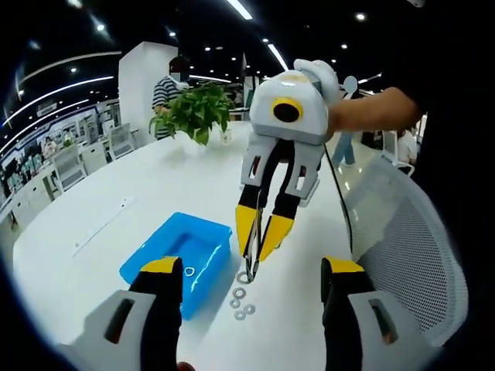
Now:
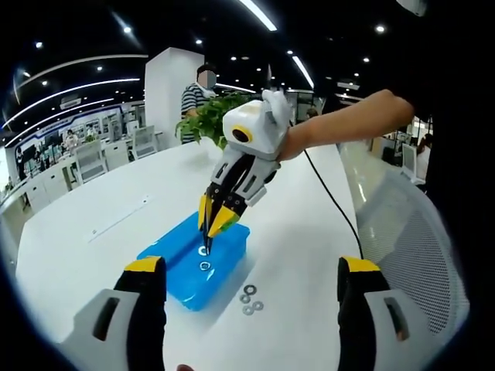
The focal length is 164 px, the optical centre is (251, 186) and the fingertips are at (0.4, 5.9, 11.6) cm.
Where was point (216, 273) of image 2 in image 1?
[203, 278]
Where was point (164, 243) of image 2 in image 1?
[150, 247]
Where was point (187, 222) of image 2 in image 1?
[167, 225]
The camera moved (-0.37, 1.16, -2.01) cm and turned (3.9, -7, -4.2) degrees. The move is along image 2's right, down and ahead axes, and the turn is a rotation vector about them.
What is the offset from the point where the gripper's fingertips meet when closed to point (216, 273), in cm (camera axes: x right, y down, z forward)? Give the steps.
In image 1: (203, 278)
Lens distortion: too large to triangulate
Depth by eye ~ 20.4 cm
Right of the camera ~ -4.8 cm
Down from the camera ~ 12.4 cm
From the fingertips = (right, down, depth) - fingertips = (-4.8, 12.4, 20.4) - (0.4, 5.9, 11.6) = (-5.2, 6.5, 8.8) cm
Between the fingers? no
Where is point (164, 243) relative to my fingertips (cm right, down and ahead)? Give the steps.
In image 1: (150, 247)
Lens distortion: too large to triangulate
Depth by eye ~ 24.3 cm
Right of the camera ~ -15.1 cm
Down from the camera ~ 10.0 cm
From the fingertips = (right, down, depth) - fingertips = (-15.1, 10.0, 24.3) - (0.4, 5.9, 11.6) = (-15.5, 4.1, 12.7) cm
Between the fingers? no
